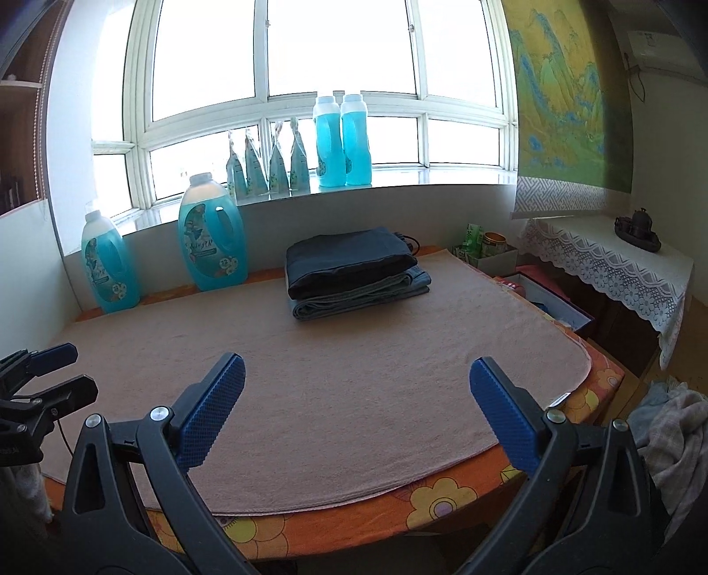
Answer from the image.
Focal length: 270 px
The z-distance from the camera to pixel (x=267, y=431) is 26.3 cm.
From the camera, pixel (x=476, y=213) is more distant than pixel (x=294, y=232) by 10.7 cm.
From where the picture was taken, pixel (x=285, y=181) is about 75.3 cm away.
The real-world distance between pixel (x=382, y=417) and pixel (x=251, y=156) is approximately 73.8 cm.
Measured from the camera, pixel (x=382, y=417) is 28.0 cm away.
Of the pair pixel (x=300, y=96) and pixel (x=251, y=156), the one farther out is pixel (x=300, y=96).
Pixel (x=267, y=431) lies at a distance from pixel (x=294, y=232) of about 49.9 cm.
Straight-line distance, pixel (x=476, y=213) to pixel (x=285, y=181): 58.7 cm.
